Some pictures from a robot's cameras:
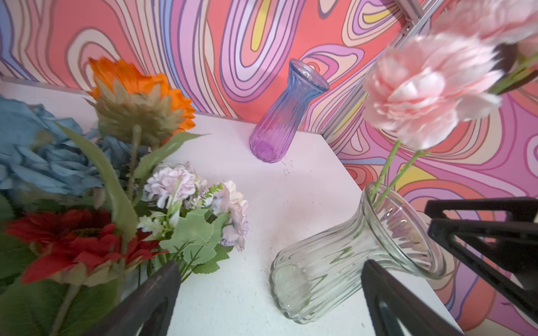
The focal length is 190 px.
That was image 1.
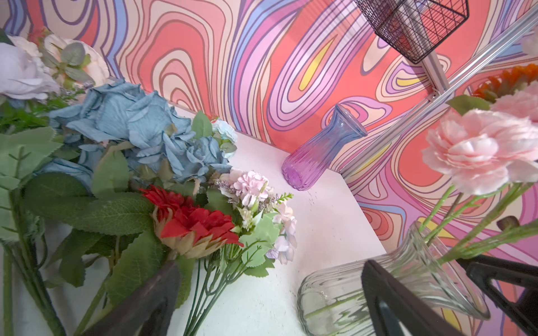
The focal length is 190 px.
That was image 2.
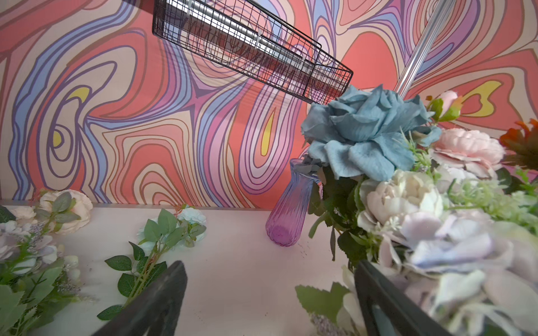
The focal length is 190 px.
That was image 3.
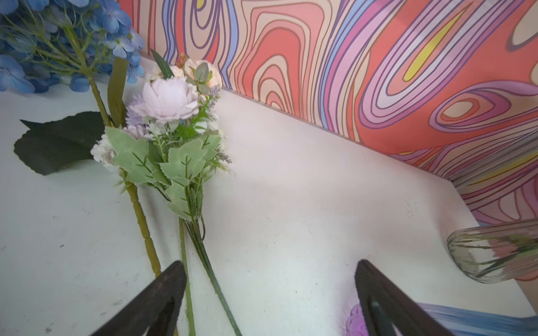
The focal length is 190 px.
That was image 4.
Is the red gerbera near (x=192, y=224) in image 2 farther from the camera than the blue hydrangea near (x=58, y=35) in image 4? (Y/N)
N
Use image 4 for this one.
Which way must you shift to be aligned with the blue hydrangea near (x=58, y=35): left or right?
left
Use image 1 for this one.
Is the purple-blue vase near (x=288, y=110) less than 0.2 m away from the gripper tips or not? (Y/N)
N
